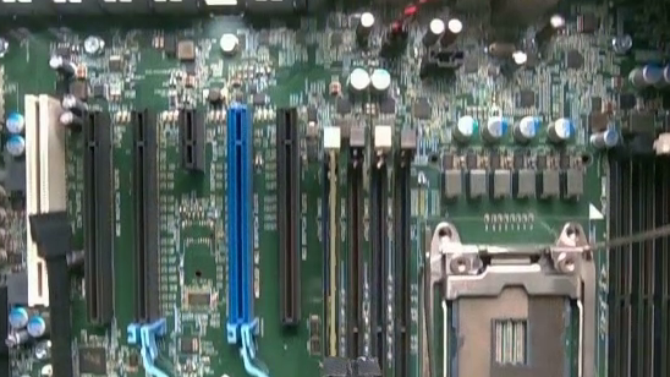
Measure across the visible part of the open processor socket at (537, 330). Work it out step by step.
Actual span ~ 6.8 cm
Opposite edges: (442, 332), (595, 330)
Apparent span = sqrt((595 - 442)**2 + (332 - 330)**2) = 153 px
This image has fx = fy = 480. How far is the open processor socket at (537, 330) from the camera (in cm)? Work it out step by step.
Depth = focal length * actual span / apparent span = 480 * 6.8 / 153 = 21.3 cm
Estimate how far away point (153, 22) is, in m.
0.21
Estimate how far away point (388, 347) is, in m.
0.21
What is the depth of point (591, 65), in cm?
20.9
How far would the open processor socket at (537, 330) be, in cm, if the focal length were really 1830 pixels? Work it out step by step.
Depth = focal length * actual span / apparent span = 1830 * 6.8 / 153 = 81.3 cm
